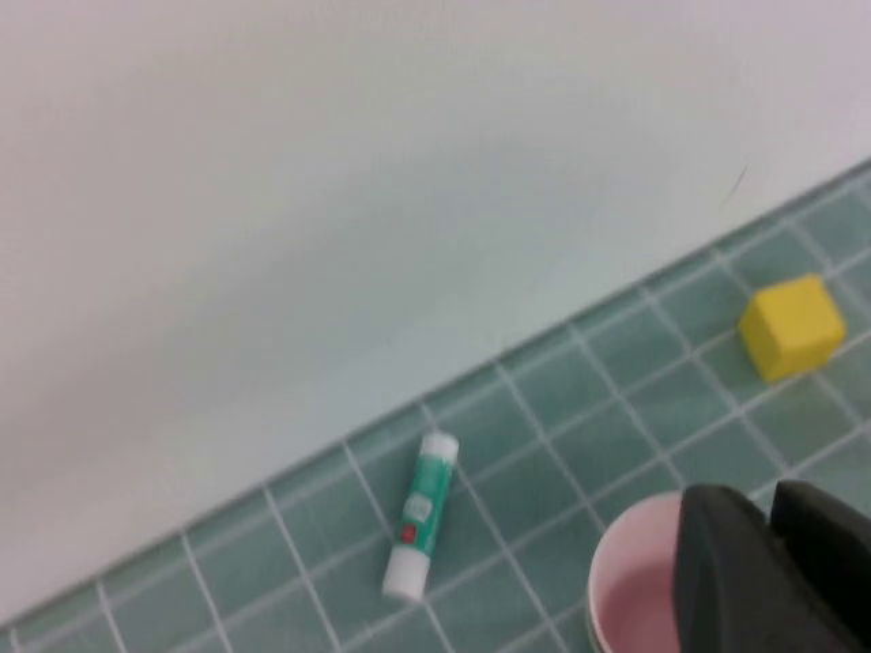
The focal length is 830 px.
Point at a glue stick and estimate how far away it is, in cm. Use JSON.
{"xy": [406, 572], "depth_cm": 42.5}
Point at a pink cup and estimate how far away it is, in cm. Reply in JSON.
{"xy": [630, 612], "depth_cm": 40.7}
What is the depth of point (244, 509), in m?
0.469
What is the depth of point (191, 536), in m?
0.465
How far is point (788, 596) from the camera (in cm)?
8.4
